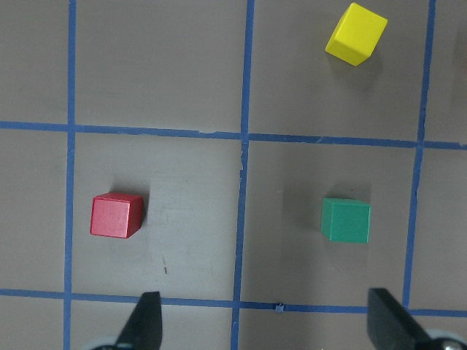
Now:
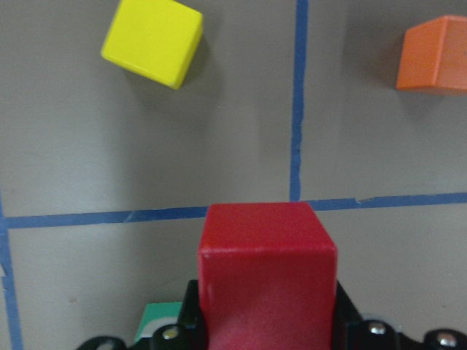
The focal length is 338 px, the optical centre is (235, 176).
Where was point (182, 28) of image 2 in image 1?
[378, 28]
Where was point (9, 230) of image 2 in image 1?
[249, 141]
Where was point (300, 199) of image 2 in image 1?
[424, 139]
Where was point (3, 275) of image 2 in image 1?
[241, 169]
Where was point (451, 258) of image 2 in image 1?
out of view
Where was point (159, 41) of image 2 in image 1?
[366, 34]
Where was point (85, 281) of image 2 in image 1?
[287, 178]
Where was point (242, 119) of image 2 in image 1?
[392, 86]
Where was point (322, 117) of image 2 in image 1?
[440, 89]
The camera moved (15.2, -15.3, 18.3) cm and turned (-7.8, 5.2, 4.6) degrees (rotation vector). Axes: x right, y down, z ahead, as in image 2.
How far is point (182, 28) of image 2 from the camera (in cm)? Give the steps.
In image 1: (378, 28)
Lens distortion: small
Without the rotation = (378, 28) rotated by (7.8, -5.2, -4.6) degrees = (338, -35)
Parallax in x = 338 − 182 = 156 px
Pixels from centre = 338 − 235 = 103 px
Depth = (focal length × move right − pixels from centre × move ahead) / parallax = (338 × 15.2 − 103 × 18.3) / 156 = (5137.6 − 1884.9) / 156 = 3252.7 / 156 = 20.9 cm
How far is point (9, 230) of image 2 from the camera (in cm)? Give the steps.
In image 1: (249, 141)
Lens distortion: small
Without the rotation = (249, 141) rotated by (7.8, -5.2, -4.6) degrees = (213, 94)
Parallax in x = 213 − 9 = 204 px
Pixels from centre = 213 − 235 = -22 px
Depth = (focal length × move right − pixels from centre × move ahead) / parallax = (338 × 15.2 − (-22) × 18.3) / 204 = (5137.6 − (-402.6)) / 204 = 5540.2 / 204 = 27.2 cm
